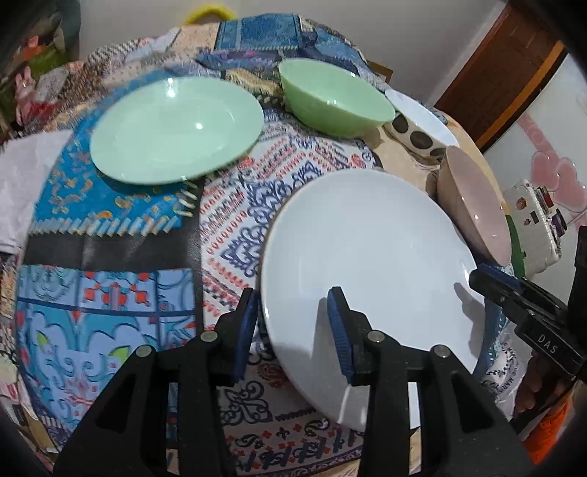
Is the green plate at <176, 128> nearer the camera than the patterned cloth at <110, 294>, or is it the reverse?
It looks like the patterned cloth is nearer.
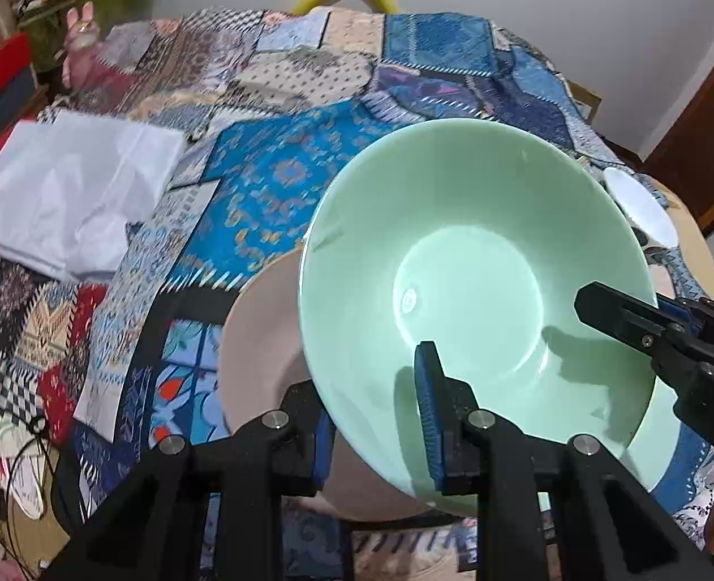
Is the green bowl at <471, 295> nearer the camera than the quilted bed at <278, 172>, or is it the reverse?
It looks like the green bowl is nearer.
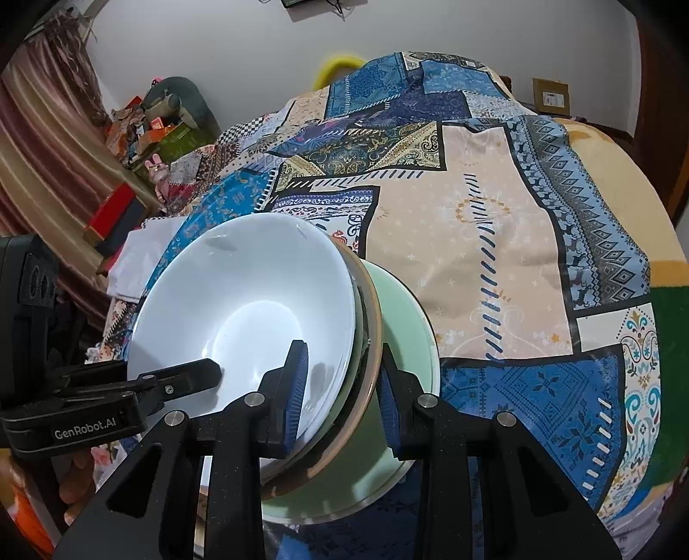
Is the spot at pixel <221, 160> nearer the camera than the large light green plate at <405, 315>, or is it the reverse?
It looks like the large light green plate at <405, 315> is nearer.
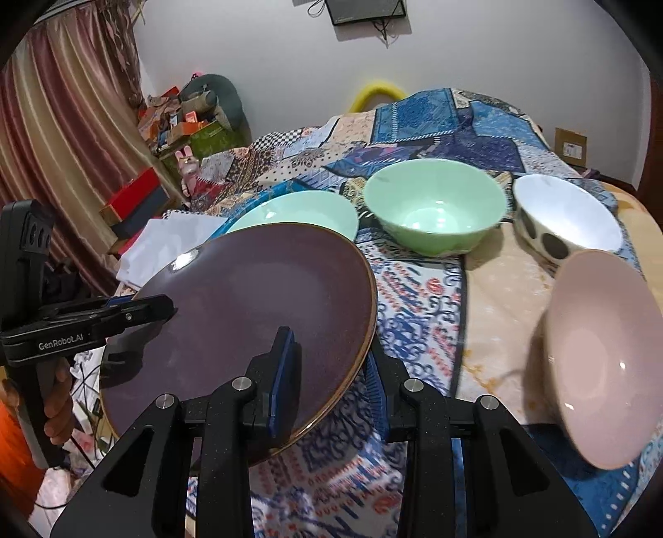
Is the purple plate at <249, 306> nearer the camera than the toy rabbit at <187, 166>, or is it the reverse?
It looks like the purple plate is nearer.
